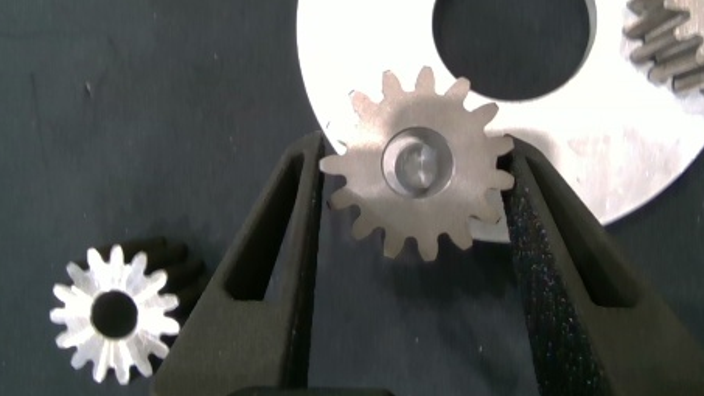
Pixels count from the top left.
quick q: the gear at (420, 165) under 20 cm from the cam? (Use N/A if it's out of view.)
yep
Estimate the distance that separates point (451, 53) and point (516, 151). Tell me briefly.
Straight-line distance, point (451, 53) to point (516, 151): 6.2 cm.
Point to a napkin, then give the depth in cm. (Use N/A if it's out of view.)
N/A
